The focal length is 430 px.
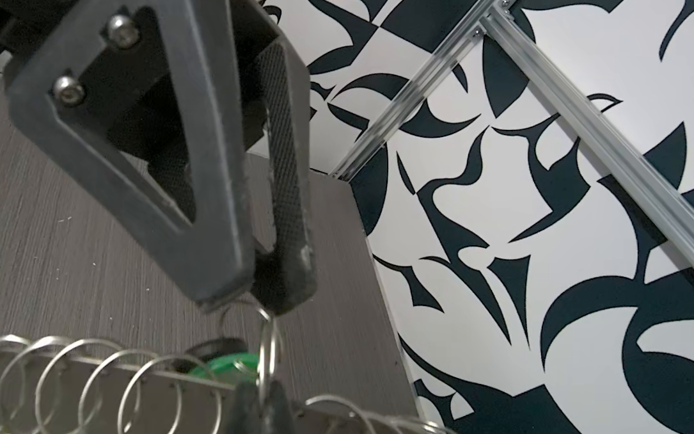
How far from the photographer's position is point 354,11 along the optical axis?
0.709 m

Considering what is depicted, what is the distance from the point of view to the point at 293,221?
0.391 ft

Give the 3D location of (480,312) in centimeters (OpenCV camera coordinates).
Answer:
(18.6, 12.7, 71.2)

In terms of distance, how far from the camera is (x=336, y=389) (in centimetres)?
63.9

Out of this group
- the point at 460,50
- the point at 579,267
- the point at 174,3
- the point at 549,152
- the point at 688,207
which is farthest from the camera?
the point at 460,50

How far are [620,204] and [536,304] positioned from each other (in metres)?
0.157

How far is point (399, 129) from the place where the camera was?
0.904m

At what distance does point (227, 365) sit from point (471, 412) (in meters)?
0.649

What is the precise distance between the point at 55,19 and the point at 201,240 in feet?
0.255

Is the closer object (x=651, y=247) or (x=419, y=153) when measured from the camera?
(x=651, y=247)

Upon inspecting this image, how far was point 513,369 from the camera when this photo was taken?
0.664 m

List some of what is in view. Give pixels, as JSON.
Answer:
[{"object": "keyring", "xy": [71, 393]}]

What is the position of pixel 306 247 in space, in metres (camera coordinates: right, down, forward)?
(-0.012, 0.007, 0.117)

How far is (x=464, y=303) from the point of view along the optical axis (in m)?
0.737

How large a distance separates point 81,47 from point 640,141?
64.1 cm

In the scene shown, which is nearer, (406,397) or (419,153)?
(406,397)

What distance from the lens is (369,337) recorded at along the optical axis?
2.411 ft

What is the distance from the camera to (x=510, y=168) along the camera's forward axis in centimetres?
71.1
